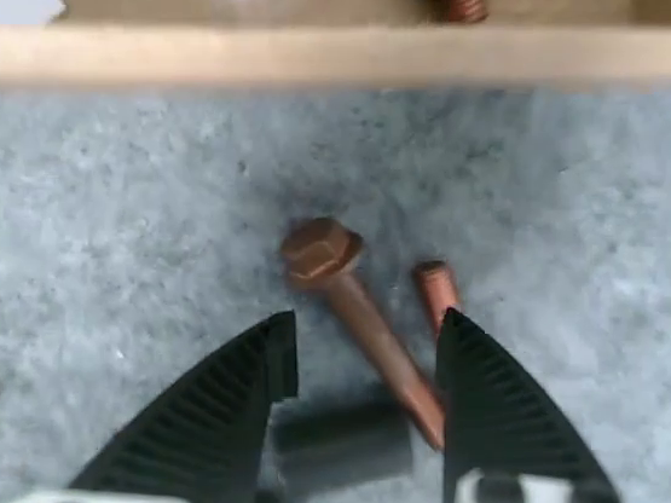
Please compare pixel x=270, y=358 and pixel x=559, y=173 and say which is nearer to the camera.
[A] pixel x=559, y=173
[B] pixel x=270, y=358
B
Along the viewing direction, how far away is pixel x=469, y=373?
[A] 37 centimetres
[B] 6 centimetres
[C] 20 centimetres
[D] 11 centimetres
D
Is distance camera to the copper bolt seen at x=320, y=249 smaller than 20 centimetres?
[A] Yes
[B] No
A
